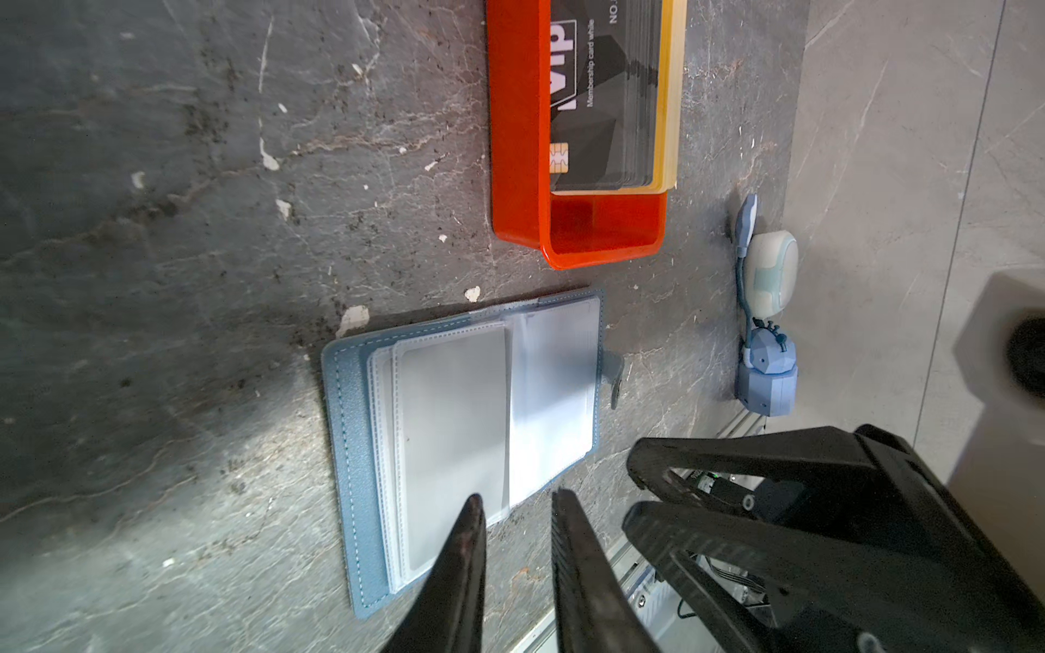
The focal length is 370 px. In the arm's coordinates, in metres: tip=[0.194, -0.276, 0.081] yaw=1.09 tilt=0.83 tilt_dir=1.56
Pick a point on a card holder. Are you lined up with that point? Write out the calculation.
Card holder: pixel (350, 407)
Going straight down, the gripper lands at: (406, 439)
Gap right in the picture ≈ -0.018 m
Gap up in the picture ≈ 0.015 m
Picture right, in the arm's axes = (cos(yaw), sin(yaw)) = (cos(1.09), sin(1.09)) = (0.462, 0.887)
Picture up, in the arm's axes = (-sin(yaw), cos(yaw)) = (-0.887, 0.462)
Move = gap right × picture right + gap up × picture up = -0.018 × (0.462, 0.887) + 0.015 × (-0.887, 0.462) = (-0.022, -0.009) m
New position = tip + move = (0.194, -0.276) + (-0.022, -0.009) = (0.172, -0.285) m
Distance to move = √((-0.022)² + (-0.009)²) = 0.024 m
Lined up (within 0.02 m)? 0.024 ≥ 0.02, so no
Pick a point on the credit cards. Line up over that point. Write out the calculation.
Credit cards: pixel (599, 113)
Going straight down, the gripper lands at: (406, 439)
Gap right in the picture ≈ 0.073 m
Gap up in the picture ≈ 0.118 m
Picture right, in the arm's axes = (cos(yaw), sin(yaw)) = (cos(1.09), sin(1.09)) = (0.462, 0.887)
Picture up, in the arm's axes = (-sin(yaw), cos(yaw)) = (-0.887, 0.462)
Move = gap right × picture right + gap up × picture up = 0.073 × (0.462, 0.887) + 0.118 × (-0.887, 0.462) = (-0.071, 0.119) m
New position = tip + move = (0.194, -0.276) + (-0.071, 0.119) = (0.123, -0.157) m
Distance to move = √((-0.071)² + 0.119²) = 0.139 m
Lined up before moving (within 0.02 m)? 0.139 ≥ 0.02, so no
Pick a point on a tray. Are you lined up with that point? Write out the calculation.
Tray: pixel (517, 169)
Going straight down, the gripper lands at: (406, 439)
Gap right in the picture ≈ 0.040 m
Gap up in the picture ≈ 0.094 m
Picture right, in the arm's axes = (cos(yaw), sin(yaw)) = (cos(1.09), sin(1.09)) = (0.462, 0.887)
Picture up, in the arm's axes = (-sin(yaw), cos(yaw)) = (-0.887, 0.462)
Move = gap right × picture right + gap up × picture up = 0.040 × (0.462, 0.887) + 0.094 × (-0.887, 0.462) = (-0.065, 0.079) m
New position = tip + move = (0.194, -0.276) + (-0.065, 0.079) = (0.129, -0.197) m
Distance to move = √((-0.065)² + 0.079²) = 0.102 m
Lined up (within 0.02 m)? 0.102 ≥ 0.02, so no
